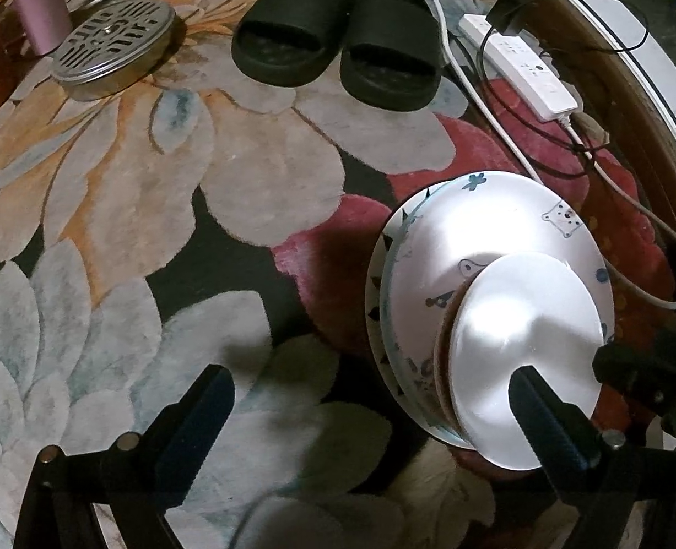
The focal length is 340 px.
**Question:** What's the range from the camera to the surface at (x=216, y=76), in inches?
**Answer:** Around 10.0 inches

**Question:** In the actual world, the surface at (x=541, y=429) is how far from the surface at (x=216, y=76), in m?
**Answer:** Around 0.332 metres

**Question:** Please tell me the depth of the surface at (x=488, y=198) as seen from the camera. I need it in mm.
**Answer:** Around 214 millimetres

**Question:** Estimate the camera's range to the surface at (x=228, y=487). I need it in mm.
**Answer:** Around 179 millimetres

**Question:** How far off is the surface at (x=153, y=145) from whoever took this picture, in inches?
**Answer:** Around 9.0 inches

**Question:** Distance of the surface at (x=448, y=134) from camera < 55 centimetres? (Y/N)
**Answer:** Y

